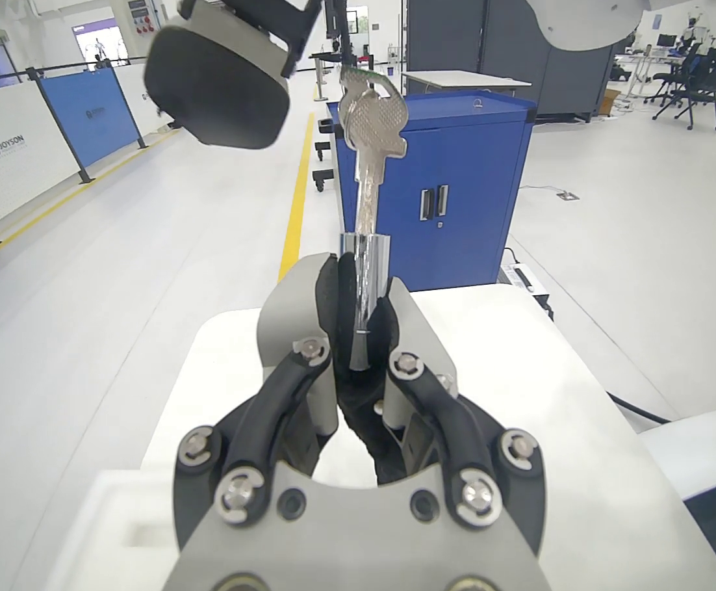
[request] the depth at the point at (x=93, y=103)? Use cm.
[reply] ~335.6 cm
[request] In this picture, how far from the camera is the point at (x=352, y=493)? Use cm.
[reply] ~6.2 cm
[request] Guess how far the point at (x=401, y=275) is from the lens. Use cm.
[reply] ~122.1 cm
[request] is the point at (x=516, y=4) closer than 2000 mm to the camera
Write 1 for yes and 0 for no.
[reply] 0
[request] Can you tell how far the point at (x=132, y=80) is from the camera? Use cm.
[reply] ~393.9 cm
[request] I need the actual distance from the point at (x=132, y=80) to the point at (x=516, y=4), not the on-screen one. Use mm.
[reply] ~4898 mm
